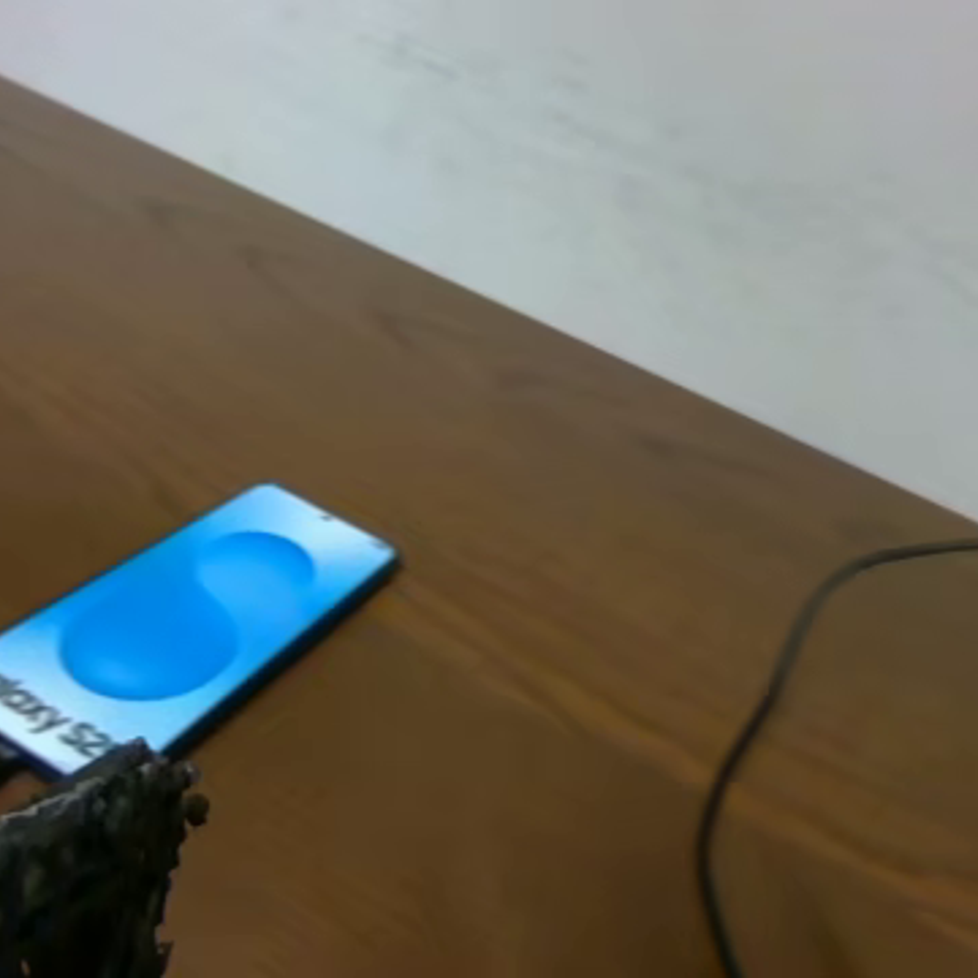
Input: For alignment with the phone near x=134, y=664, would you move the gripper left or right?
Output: left
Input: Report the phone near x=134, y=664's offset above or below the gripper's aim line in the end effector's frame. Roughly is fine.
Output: down 10 cm
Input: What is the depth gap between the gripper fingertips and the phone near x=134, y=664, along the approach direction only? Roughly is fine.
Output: 17 cm
